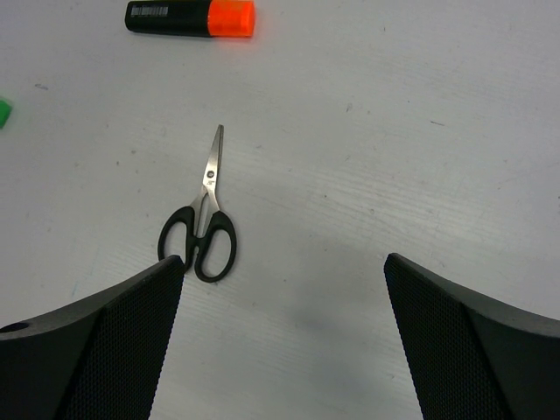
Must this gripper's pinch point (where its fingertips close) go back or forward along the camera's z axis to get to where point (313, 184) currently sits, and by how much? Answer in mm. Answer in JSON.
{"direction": "forward", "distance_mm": 99}

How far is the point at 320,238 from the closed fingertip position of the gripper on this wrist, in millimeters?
97

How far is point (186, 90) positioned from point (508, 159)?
0.241 meters

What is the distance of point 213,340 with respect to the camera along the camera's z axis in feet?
0.806

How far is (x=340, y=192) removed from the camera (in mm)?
245

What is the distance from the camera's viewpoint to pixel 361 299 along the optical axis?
235 mm

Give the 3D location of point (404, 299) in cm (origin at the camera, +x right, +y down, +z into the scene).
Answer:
(4.3, 3.1, 12.5)

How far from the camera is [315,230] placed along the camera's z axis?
0.244 m

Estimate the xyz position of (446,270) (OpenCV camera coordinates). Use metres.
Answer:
(0.107, 0.037, 0.230)

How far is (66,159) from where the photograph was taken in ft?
0.912

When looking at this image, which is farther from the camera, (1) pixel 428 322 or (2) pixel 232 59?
(2) pixel 232 59

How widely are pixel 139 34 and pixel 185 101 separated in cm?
7.5

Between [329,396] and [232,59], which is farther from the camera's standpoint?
[232,59]

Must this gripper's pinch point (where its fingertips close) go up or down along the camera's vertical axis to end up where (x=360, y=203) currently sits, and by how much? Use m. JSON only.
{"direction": "up", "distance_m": 0.026}

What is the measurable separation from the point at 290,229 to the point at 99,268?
152 mm

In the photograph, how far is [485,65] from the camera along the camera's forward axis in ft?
0.790

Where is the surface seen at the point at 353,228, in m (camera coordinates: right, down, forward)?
(0.046, 0.009, 0.241)

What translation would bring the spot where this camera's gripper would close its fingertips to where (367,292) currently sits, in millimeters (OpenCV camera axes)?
(57, 35, 85)

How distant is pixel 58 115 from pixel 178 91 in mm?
106

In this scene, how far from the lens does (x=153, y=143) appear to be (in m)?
0.269

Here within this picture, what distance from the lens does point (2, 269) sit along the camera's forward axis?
275 mm

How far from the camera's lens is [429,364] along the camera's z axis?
105mm

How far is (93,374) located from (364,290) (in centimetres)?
18.4

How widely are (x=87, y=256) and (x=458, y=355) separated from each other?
0.268 metres

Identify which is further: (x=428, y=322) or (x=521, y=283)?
(x=521, y=283)

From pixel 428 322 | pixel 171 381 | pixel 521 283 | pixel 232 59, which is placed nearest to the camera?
pixel 428 322

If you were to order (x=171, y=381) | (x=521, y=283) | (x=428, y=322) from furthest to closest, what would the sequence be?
(x=171, y=381)
(x=521, y=283)
(x=428, y=322)
